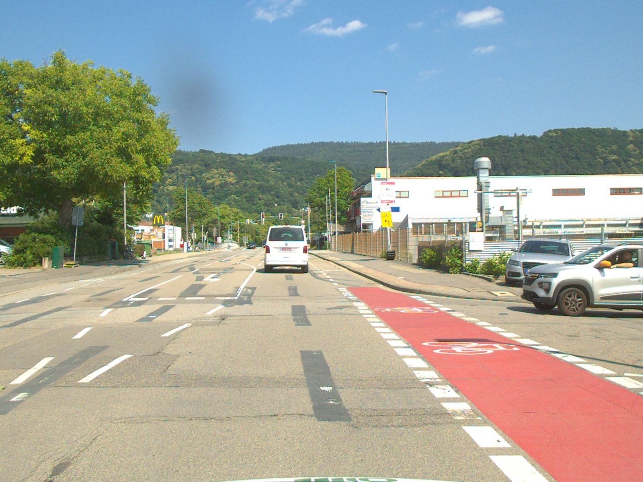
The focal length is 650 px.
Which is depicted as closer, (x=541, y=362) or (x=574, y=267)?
(x=541, y=362)

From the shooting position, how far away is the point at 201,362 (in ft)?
25.8

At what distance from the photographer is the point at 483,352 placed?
8513mm

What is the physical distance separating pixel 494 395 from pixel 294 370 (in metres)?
2.28

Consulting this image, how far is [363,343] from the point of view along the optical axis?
9.10 m

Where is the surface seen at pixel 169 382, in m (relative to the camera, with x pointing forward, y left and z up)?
(6.83, 1.60, -1.42)

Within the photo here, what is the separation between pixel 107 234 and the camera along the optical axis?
4505 cm

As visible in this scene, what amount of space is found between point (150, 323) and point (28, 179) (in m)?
31.3

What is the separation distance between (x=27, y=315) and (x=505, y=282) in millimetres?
12954

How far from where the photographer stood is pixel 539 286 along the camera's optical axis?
1342cm

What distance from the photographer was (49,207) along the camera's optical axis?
4307cm

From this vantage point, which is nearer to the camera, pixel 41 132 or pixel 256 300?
pixel 256 300

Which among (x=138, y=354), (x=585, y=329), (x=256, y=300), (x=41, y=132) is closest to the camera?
(x=138, y=354)

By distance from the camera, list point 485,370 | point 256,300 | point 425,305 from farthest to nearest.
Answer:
point 256,300
point 425,305
point 485,370

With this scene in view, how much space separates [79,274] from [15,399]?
1060 inches

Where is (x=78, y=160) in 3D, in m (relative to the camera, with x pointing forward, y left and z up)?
(33.20, 12.52, 3.94)

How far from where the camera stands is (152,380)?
6926mm

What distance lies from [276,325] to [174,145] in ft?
109

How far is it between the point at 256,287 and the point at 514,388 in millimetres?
13692

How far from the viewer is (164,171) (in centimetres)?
3960

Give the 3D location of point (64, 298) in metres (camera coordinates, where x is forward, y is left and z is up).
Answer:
(17.91, 7.12, -1.52)

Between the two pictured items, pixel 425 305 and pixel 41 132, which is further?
pixel 41 132

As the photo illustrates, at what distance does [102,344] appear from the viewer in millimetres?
9234
